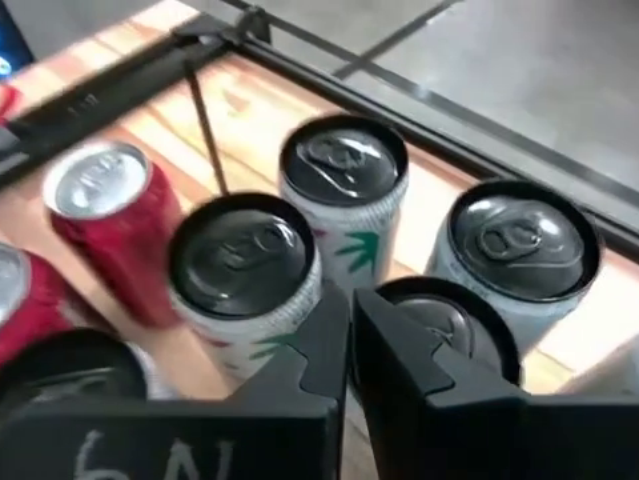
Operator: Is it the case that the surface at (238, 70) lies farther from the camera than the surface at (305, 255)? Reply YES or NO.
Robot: YES.
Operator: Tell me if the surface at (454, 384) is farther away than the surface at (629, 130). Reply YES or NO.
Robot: NO.
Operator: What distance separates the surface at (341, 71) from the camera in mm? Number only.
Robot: 2002
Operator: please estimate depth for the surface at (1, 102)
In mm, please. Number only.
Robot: 510
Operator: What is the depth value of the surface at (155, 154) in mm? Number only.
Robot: 470
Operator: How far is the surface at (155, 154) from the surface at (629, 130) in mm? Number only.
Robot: 1910
